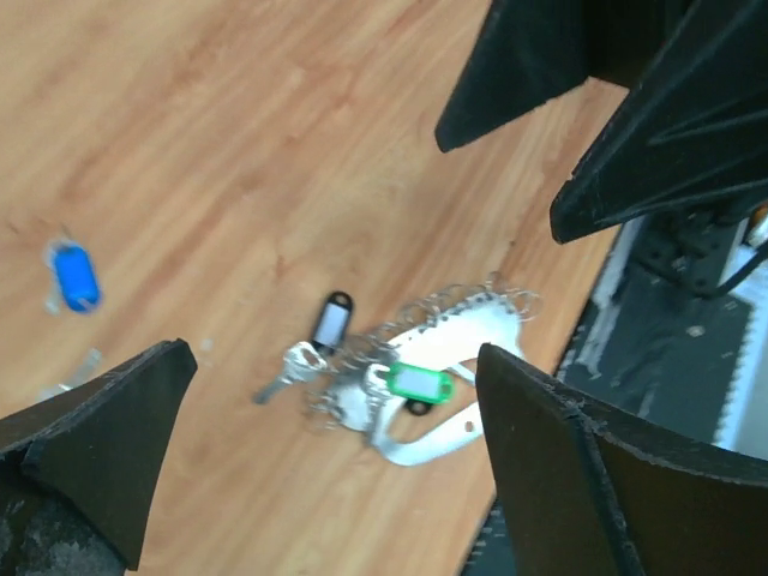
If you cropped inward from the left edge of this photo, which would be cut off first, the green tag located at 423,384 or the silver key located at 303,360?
The silver key

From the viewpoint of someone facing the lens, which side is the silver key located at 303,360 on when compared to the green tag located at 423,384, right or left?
Right

